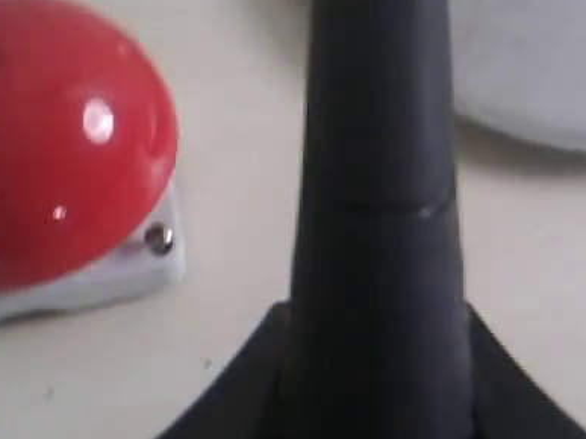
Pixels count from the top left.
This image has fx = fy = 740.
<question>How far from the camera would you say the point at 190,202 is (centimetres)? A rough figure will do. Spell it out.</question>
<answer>Twenty-seven centimetres.</answer>
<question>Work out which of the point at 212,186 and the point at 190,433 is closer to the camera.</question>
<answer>The point at 190,433.</answer>
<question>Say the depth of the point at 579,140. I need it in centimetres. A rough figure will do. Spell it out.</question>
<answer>Twenty-eight centimetres.</answer>
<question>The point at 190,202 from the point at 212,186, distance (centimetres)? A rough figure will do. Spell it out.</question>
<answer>One centimetre.</answer>
